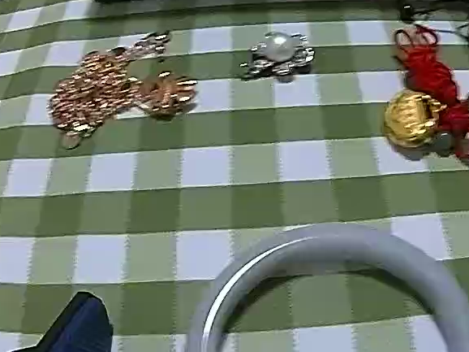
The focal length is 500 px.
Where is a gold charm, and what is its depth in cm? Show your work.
Pixel: (410, 113)
Endpoints: (385, 111), (435, 128)
Span in pixels = √((435 - 385)² + (128 - 111)²) = 53 px
Physical span ≈ 1.7 cm
Depth = focal length × physical span / span in pixels = 500 × 1.7 / 53 = 16.0 cm
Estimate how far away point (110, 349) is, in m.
0.111
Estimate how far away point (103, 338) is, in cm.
10.8
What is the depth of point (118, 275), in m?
0.123
